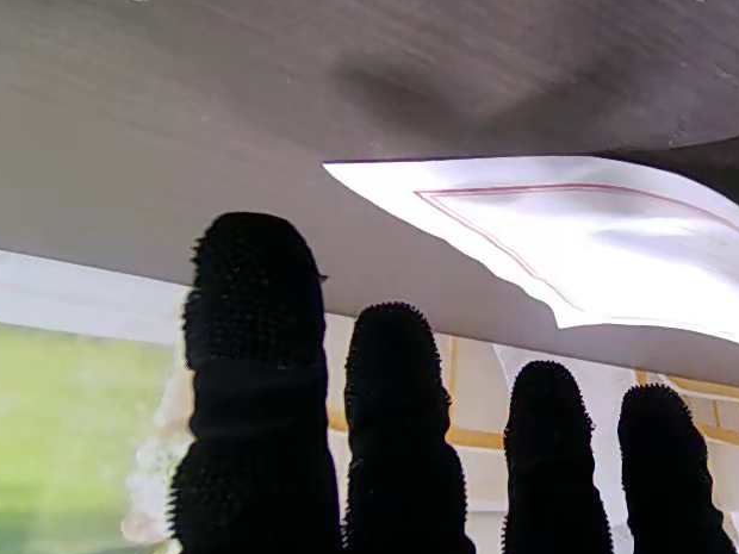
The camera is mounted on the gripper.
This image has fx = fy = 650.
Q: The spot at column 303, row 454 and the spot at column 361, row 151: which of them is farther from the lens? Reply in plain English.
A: The spot at column 361, row 151, by depth.
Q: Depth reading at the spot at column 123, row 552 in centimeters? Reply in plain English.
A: Looks like 35.7 cm.
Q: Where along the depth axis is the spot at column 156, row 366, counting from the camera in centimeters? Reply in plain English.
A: Looks like 39.2 cm.
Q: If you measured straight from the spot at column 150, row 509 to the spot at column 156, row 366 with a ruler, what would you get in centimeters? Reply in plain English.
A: Best guess: 7.5 cm.
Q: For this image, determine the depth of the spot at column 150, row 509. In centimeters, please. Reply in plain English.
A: It's about 36.7 cm away.
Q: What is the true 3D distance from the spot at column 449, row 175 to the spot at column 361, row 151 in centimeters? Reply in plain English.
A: Estimated: 1.9 cm.
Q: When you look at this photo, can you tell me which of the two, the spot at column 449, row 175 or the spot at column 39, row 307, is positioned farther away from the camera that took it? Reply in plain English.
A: The spot at column 39, row 307 is farther.
